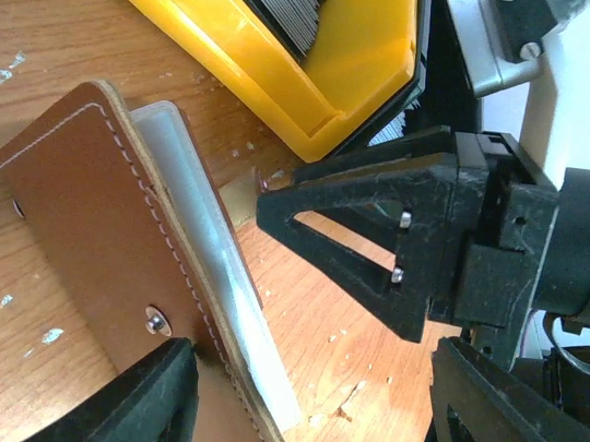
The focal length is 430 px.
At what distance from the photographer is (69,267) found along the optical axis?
5.31 inches

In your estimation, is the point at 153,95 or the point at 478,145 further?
the point at 153,95

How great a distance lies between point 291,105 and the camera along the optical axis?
196 millimetres

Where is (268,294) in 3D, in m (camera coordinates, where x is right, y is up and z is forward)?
(-0.014, -0.038, 0.224)

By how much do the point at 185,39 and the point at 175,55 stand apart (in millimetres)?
34

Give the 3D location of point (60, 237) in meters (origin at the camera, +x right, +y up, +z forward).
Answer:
(-0.069, -0.005, 0.128)

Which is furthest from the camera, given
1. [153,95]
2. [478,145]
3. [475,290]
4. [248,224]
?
[248,224]

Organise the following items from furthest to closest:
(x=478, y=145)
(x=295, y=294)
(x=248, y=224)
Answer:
1. (x=295, y=294)
2. (x=248, y=224)
3. (x=478, y=145)

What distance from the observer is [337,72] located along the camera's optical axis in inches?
9.05

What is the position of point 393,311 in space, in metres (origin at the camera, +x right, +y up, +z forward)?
(0.035, -0.032, 0.151)

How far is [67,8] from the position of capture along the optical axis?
0.156 metres

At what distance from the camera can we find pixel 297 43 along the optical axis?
0.769 ft

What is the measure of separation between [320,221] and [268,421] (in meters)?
0.180

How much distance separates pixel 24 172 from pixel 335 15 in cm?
19.9

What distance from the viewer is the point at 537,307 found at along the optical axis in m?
0.154

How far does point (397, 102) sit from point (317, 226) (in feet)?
0.299

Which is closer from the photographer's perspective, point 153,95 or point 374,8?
point 153,95

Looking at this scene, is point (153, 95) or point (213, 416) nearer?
point (213, 416)

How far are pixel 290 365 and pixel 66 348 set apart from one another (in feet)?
0.392

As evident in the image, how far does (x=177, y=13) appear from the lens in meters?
0.154

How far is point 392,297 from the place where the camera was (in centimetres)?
15.0

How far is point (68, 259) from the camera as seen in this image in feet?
0.435

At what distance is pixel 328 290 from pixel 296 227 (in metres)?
0.108
